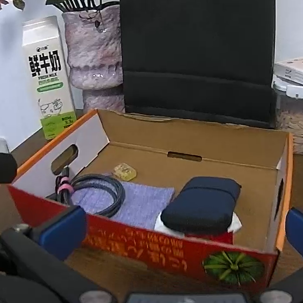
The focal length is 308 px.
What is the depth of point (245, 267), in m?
0.261
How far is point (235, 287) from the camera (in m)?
0.284
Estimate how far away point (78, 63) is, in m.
0.514
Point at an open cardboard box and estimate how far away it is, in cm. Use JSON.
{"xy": [145, 245], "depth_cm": 29.0}
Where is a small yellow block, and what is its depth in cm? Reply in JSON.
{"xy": [123, 171], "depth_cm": 45.6}
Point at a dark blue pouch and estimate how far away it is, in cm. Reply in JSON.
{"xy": [203, 204], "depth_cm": 31.9}
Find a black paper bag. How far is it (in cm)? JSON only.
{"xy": [197, 33], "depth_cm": 44.6}
